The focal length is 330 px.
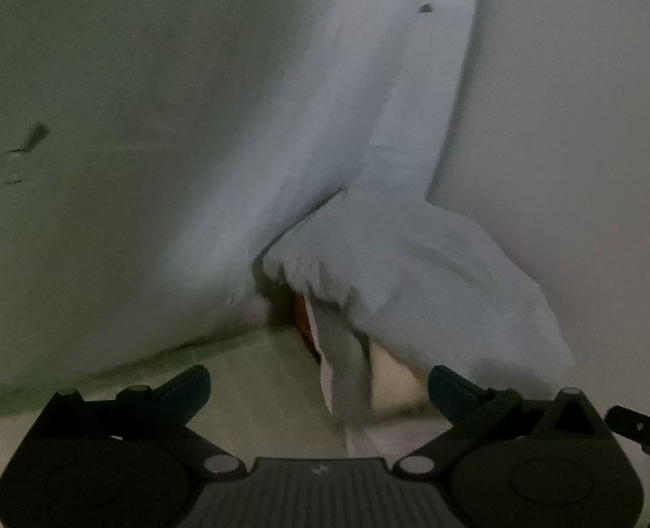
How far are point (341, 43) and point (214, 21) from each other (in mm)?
157

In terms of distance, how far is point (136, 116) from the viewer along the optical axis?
0.23 meters

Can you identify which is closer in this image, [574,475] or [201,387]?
[574,475]

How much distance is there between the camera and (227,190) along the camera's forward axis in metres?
0.36

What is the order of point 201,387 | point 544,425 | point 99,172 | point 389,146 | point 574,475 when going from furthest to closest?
point 389,146, point 99,172, point 201,387, point 544,425, point 574,475

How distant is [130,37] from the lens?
0.18 m

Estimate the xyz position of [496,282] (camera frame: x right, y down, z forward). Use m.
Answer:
(0.195, 0.019, 0.337)

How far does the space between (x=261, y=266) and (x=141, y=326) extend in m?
0.19

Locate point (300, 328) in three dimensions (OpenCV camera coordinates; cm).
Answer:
(-3.8, 10.0, 50.1)

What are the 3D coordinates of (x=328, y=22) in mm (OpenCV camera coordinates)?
(5, -271, 295)

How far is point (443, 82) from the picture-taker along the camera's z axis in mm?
410

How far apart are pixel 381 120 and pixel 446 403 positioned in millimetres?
407

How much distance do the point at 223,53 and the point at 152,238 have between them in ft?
0.68

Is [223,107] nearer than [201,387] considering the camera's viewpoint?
No

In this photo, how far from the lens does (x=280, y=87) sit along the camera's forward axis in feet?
1.03

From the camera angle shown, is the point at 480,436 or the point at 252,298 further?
the point at 252,298

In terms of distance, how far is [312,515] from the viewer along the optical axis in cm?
4.2

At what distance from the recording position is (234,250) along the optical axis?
0.41 meters

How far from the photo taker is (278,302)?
511mm

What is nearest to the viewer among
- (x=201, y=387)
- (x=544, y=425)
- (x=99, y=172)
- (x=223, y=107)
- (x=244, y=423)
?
(x=544, y=425)

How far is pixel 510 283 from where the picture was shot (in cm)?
33.8

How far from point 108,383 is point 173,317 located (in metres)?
0.13

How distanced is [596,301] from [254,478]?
19.22 inches
